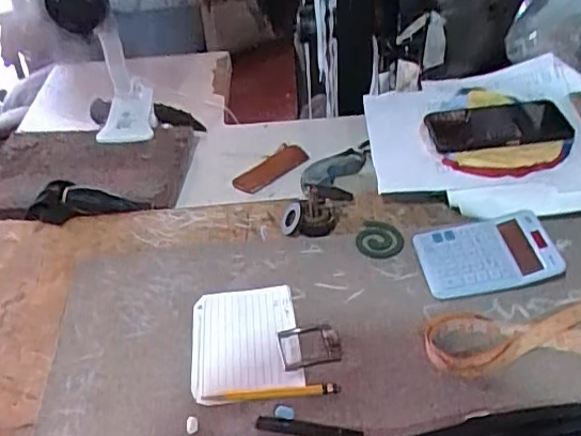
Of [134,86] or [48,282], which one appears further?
[134,86]

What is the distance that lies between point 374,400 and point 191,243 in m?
0.293

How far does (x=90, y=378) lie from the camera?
585mm

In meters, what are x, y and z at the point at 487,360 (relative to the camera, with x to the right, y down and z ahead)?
(0.175, 0.127, 0.551)

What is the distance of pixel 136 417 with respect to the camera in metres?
0.549

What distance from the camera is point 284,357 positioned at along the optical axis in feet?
1.932

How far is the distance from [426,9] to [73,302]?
2.284 feet

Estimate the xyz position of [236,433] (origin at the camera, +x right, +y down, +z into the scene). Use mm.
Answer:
(-46, 184, 531)

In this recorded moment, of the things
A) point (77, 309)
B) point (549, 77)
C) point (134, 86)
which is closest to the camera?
point (77, 309)

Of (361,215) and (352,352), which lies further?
(361,215)

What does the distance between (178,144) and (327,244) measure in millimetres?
303

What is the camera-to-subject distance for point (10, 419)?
55.9cm

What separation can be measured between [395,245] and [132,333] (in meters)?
0.297

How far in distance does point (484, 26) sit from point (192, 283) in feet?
2.149

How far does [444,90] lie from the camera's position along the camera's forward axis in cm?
88.7

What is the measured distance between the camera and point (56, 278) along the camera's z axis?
0.676 metres

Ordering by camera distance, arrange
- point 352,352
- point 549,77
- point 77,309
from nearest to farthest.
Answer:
point 352,352, point 77,309, point 549,77

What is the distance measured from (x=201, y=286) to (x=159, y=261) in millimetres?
66

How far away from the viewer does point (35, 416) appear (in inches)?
21.96

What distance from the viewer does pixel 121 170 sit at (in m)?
0.858

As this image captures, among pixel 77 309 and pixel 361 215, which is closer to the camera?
pixel 77 309

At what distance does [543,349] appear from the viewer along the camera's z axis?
1.882 ft

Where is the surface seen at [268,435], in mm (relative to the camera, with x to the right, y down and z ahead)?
(-18, 184, 524)
